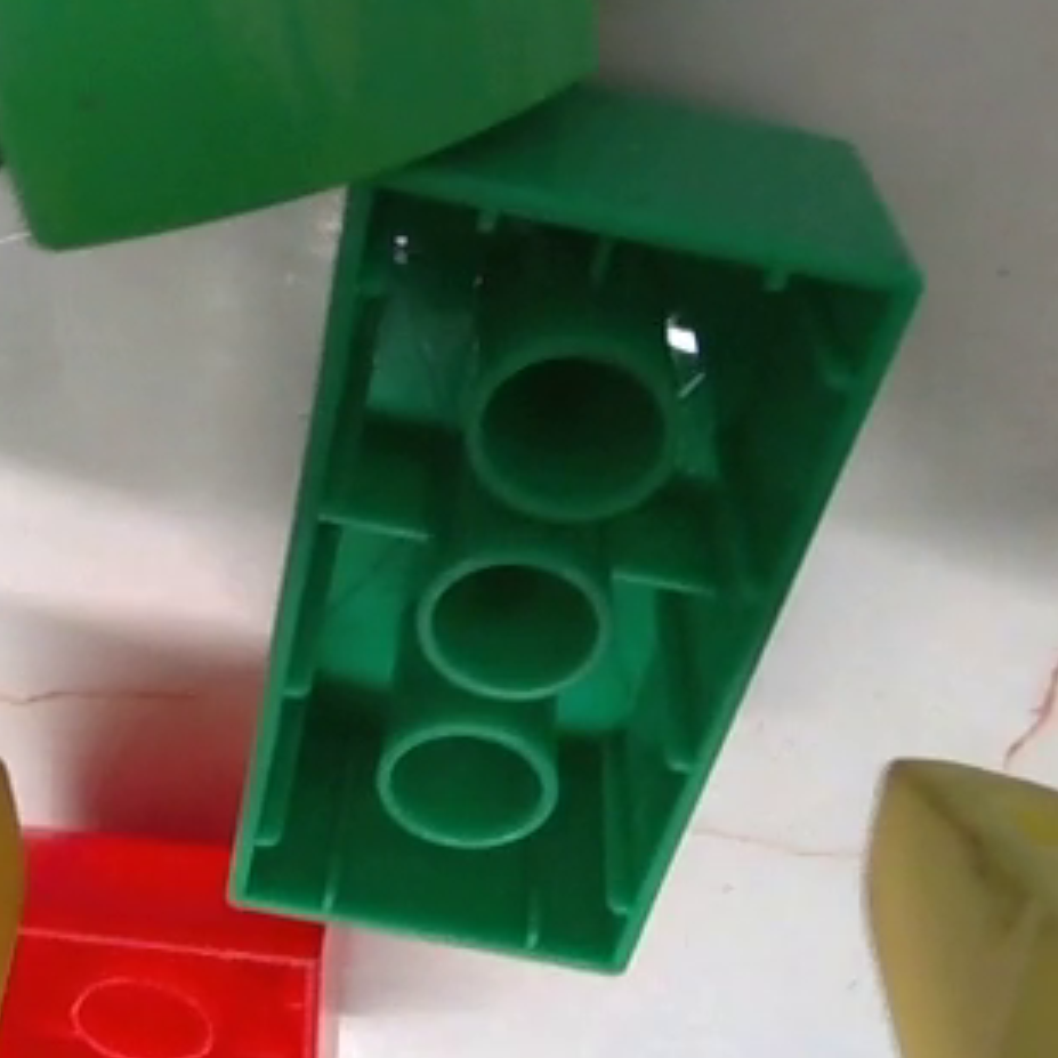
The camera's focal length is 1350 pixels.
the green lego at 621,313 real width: 3 cm
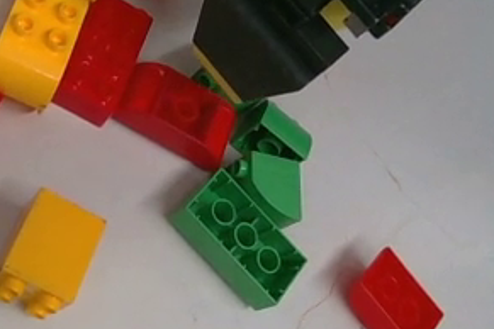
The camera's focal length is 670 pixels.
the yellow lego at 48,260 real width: 3 cm
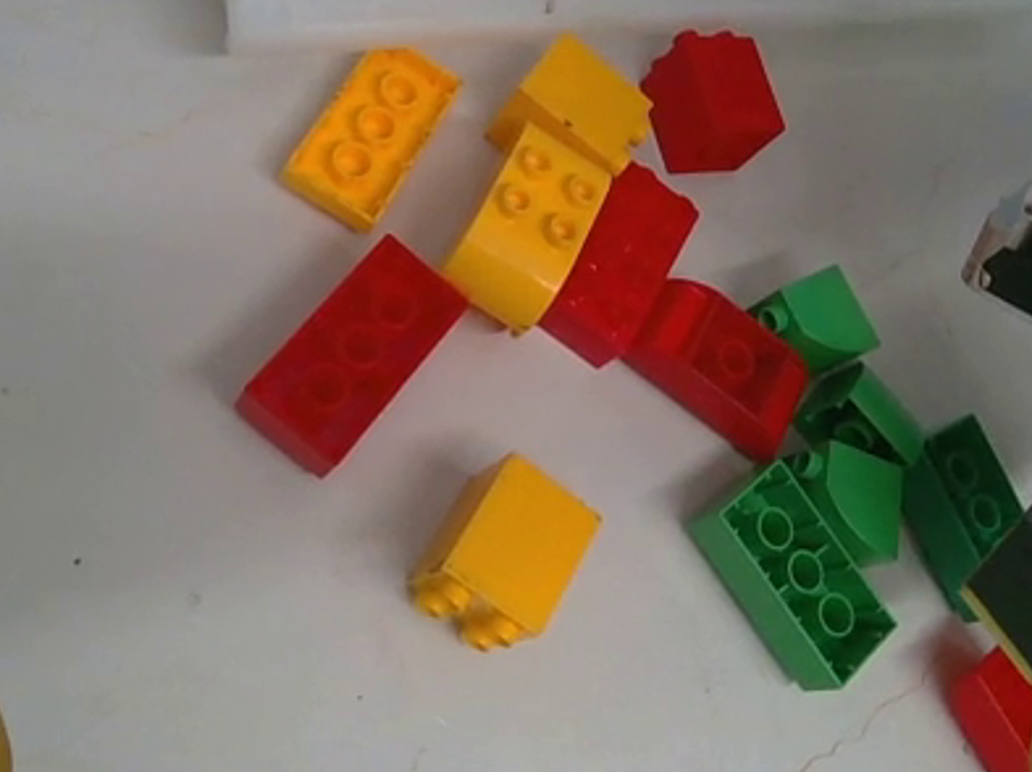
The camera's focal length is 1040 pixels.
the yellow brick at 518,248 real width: 3 cm
